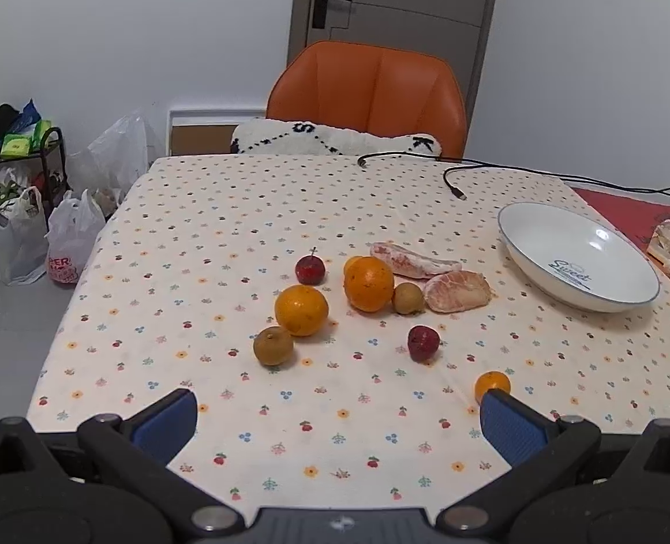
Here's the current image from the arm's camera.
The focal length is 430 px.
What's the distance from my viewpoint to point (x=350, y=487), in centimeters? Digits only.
21.7
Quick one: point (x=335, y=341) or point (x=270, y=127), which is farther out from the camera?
point (x=270, y=127)
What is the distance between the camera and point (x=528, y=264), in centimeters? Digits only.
37.9
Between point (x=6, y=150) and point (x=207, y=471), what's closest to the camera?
point (x=207, y=471)
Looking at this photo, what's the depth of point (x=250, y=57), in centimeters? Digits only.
158.9
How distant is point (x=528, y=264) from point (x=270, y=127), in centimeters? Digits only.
72.0
